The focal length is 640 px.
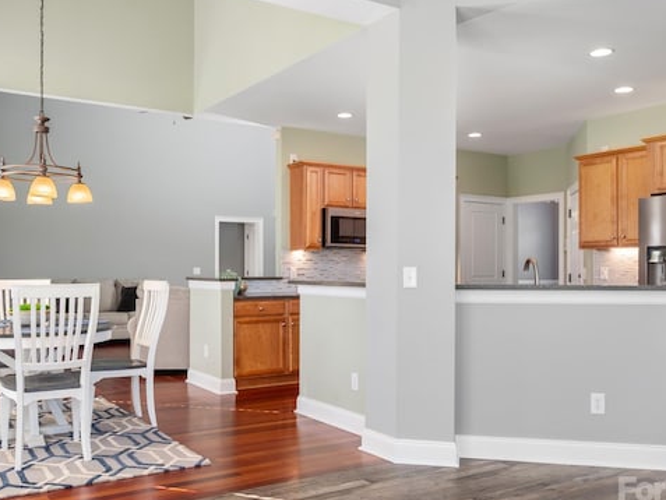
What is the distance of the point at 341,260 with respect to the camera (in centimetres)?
735

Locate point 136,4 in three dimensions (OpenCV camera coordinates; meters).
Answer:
(-1.98, -2.46, 6.41)

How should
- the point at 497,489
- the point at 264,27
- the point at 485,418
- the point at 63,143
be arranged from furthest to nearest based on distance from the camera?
the point at 63,143 > the point at 264,27 > the point at 485,418 > the point at 497,489

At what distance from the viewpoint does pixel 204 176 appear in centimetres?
1110

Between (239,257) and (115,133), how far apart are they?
3334mm

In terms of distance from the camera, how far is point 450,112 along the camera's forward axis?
369 cm

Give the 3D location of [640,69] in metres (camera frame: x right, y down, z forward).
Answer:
(2.28, -1.34, 4.83)

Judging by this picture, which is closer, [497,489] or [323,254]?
[497,489]

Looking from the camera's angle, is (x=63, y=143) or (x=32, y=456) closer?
(x=32, y=456)

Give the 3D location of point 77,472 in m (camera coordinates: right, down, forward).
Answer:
(-1.36, 1.19, 3.34)

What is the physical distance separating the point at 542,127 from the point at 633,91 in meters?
1.43

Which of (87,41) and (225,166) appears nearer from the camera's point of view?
(87,41)

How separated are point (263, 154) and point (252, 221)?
126 centimetres

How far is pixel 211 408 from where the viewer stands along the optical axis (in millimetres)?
5028

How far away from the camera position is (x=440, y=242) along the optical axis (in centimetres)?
366

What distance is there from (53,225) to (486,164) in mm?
6470

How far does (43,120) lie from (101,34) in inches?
91.2

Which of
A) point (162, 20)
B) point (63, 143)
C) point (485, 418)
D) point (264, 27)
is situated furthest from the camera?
point (63, 143)

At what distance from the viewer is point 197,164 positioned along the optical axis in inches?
434

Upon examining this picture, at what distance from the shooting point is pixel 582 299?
3.64 m

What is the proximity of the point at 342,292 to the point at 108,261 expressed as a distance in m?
6.79

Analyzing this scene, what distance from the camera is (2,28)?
5.49m

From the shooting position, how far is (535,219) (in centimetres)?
1103
